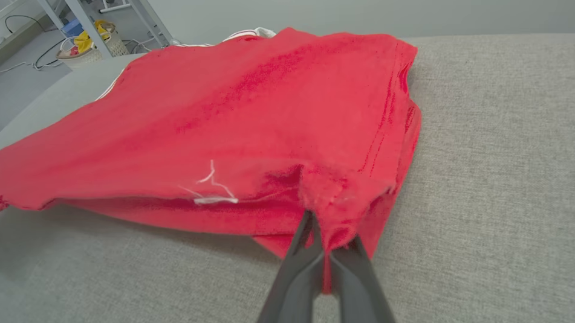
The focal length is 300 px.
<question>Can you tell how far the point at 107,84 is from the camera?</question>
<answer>46.0 cm.</answer>
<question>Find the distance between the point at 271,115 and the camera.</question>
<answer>24.0 cm.</answer>
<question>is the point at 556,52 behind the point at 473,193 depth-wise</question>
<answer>Yes.</answer>
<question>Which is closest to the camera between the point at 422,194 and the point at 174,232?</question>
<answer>The point at 422,194.</answer>
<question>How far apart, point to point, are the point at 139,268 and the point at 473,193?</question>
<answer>22.9 cm.</answer>
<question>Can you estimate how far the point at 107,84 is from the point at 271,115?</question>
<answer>34.0 cm.</answer>
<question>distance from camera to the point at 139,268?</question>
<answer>21.6 cm.</answer>
